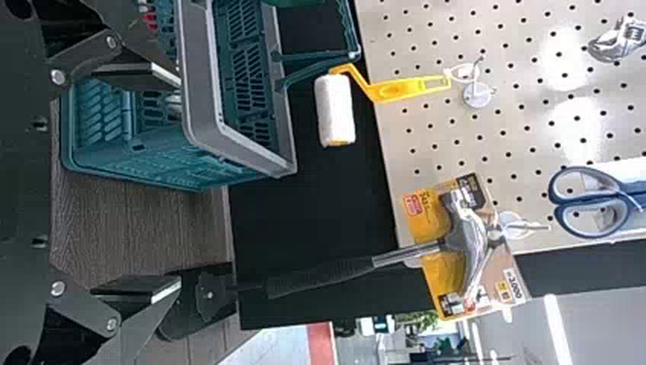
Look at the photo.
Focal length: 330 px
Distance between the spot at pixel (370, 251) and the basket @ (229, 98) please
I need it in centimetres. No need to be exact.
34
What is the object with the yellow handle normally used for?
It is a small roller that is normally used for spreading paint on surfaces such as walls.
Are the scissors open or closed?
The blades can't be seen in full, so it isn't clear whether the scissors are open or closed.
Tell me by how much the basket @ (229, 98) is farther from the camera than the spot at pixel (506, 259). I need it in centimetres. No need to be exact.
12
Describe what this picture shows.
A sideways view from a gripper shows a hammer on a yellow card, a small paint roller and blue-handled scissors by a white pegboard, with teal and grey baskets nearby.
